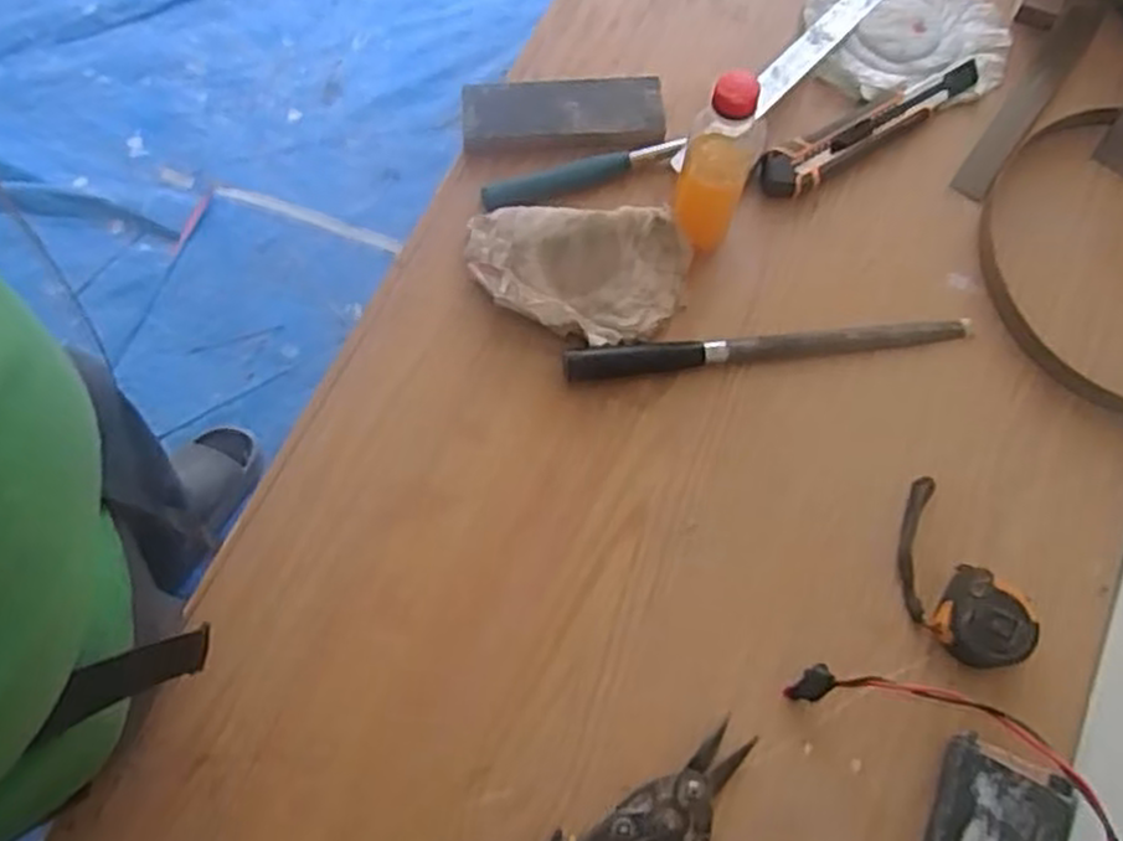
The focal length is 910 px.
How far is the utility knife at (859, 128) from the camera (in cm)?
78.6
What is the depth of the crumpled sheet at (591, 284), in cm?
73.4
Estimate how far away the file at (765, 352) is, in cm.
71.7
